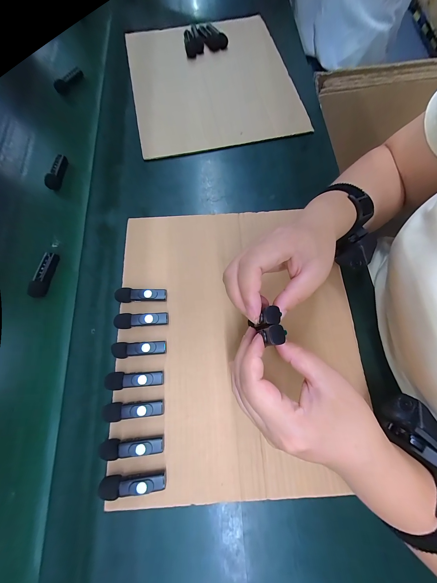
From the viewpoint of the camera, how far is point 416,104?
21.97 inches

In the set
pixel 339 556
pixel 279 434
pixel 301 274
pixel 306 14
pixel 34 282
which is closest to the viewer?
pixel 279 434

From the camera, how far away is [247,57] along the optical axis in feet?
1.708

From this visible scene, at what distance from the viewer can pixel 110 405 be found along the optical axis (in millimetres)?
241

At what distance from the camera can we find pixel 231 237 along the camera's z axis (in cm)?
32.0

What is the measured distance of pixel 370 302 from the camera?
0.285 metres

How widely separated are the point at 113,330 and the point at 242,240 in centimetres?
21.4

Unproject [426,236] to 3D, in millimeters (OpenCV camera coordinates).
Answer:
(189, -50, 196)

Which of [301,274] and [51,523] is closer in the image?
[301,274]

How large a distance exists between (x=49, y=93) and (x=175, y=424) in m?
0.618

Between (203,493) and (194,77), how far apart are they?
2.439 feet

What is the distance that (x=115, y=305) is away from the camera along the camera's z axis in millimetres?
287

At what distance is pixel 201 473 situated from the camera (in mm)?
232

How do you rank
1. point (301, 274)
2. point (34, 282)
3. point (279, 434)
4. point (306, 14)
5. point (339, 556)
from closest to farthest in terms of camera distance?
point (279, 434), point (301, 274), point (339, 556), point (34, 282), point (306, 14)

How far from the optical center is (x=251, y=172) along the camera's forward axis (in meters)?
0.354

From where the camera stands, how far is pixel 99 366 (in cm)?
26.7

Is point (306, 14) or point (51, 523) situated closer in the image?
point (51, 523)

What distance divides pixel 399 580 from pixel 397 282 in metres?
0.280

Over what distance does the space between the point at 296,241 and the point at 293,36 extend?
0.831 m

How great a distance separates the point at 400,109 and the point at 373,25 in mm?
194

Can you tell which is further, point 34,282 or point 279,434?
point 34,282

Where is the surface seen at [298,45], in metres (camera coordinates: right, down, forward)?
(0.245, -0.751, 0.662)

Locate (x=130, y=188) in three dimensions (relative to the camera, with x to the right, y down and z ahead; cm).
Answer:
(-14.1, -16.5, 34.7)
